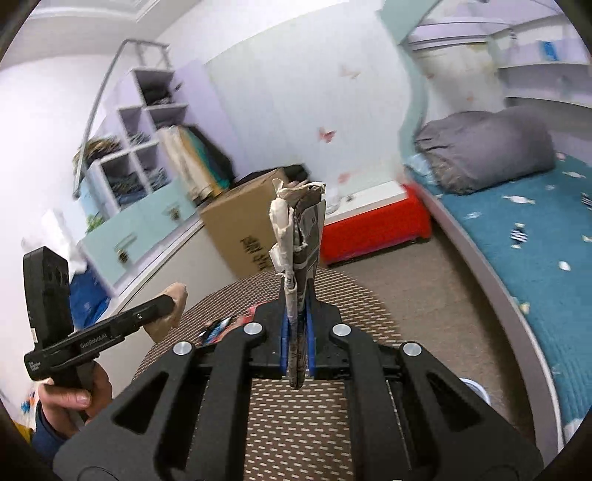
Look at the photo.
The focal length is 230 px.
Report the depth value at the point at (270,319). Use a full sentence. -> Relative to the camera, the point at (270,319) sits at a depth of 8 cm.
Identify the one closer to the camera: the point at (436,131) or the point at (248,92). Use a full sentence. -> Comparing the point at (436,131) and the point at (248,92), the smaller distance from the camera belongs to the point at (436,131).
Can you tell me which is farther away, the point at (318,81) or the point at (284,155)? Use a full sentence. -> Of the point at (318,81) and the point at (284,155), the more remote from the camera is the point at (284,155).
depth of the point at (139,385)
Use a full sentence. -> The photo places the point at (139,385) at a depth of 4 cm.
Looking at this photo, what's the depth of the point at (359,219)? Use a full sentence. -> The point at (359,219) is at a depth of 141 cm.
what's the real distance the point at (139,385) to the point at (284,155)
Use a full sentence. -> A string stretched from the point at (139,385) to the point at (284,155) would measure 173 cm.
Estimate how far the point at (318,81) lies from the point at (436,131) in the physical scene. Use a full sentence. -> The estimated distance from the point at (318,81) to the point at (436,131) is 88 cm.
